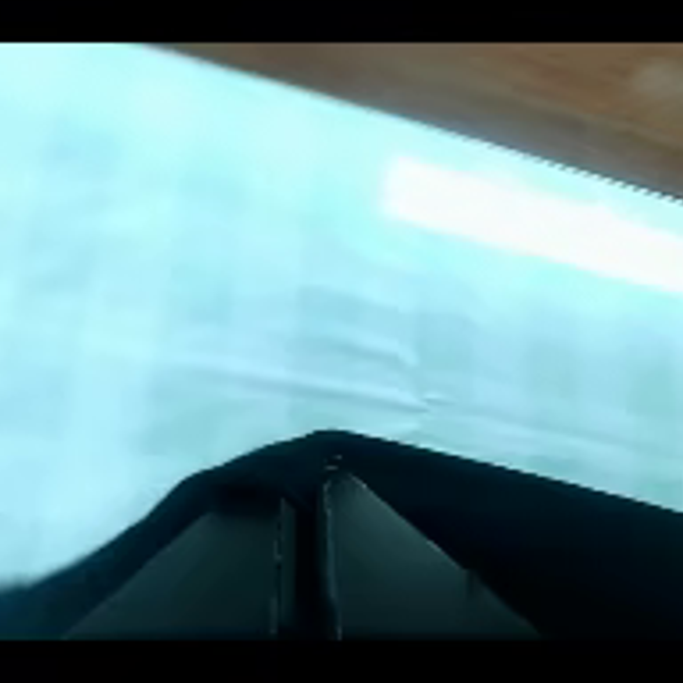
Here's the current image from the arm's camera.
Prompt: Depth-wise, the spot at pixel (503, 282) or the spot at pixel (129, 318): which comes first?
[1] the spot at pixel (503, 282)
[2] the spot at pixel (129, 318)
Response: 2

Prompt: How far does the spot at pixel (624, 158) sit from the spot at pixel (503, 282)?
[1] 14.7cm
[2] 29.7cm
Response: 1

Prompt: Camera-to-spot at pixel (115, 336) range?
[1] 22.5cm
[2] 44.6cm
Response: 2

